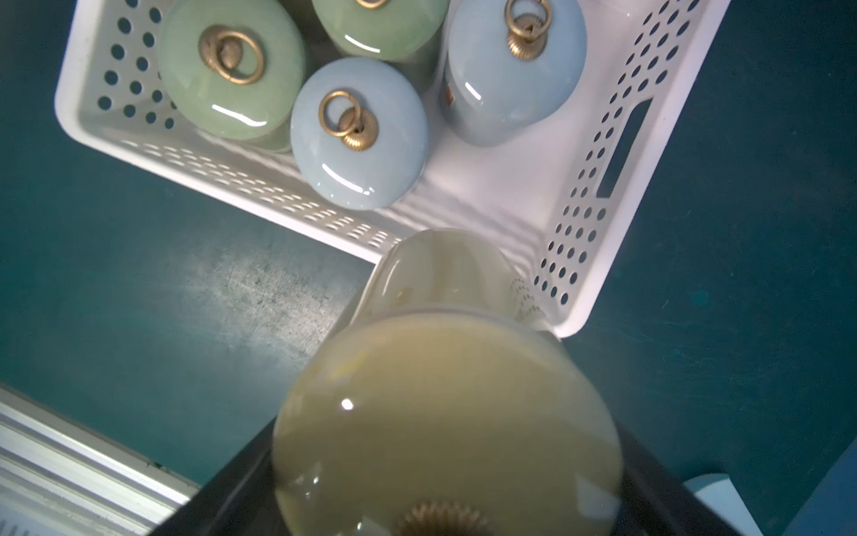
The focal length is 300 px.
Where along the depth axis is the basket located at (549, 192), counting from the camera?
around 27.1cm
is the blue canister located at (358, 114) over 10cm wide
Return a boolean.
false
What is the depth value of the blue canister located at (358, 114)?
around 16.0cm
